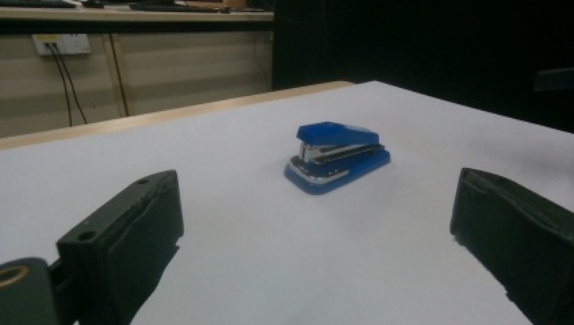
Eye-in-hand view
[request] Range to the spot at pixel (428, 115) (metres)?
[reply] It's 0.520 metres away.
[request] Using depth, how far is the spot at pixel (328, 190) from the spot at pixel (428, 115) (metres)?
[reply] About 0.325 metres.
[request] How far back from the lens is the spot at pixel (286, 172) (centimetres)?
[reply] It's 31.7 centimetres away.
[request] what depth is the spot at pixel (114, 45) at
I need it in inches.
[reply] That's 50.7 inches.
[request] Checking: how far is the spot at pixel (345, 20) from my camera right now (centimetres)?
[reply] 107.0 centimetres.
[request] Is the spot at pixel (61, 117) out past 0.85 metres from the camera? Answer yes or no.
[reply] Yes
